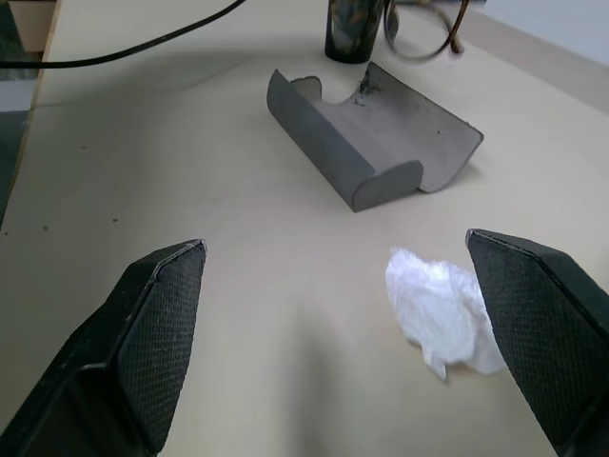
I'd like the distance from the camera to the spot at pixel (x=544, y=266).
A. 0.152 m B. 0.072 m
B
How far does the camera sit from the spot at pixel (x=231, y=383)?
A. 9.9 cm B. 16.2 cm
B
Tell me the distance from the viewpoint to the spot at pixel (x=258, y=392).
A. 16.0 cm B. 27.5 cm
A
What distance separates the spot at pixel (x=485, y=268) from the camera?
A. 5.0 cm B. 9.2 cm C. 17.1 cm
B
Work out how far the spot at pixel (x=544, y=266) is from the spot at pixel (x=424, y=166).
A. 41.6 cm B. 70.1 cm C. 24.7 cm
C
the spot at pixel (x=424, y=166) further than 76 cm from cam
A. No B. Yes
A
